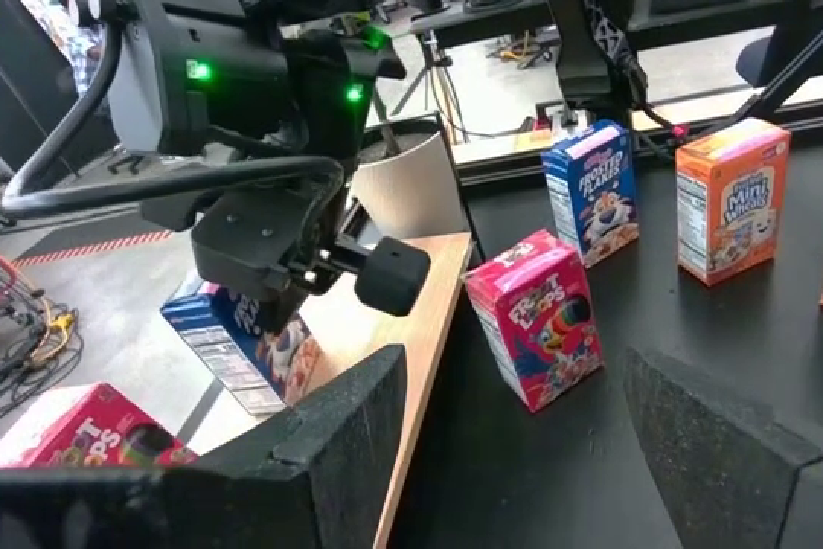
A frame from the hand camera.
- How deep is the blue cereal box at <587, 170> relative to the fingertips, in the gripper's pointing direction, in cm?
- 35.3 centimeters more.
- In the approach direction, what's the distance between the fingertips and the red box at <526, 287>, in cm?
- About 20.7 centimeters.
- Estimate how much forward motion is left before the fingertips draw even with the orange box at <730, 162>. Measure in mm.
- Approx. 279 millimeters.
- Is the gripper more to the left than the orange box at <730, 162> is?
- yes
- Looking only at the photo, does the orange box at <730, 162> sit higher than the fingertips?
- Yes.
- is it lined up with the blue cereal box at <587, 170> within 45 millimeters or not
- no
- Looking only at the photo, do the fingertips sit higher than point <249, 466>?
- Yes.
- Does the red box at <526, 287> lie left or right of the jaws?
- My answer: right.
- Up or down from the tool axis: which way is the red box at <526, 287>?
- Move down.
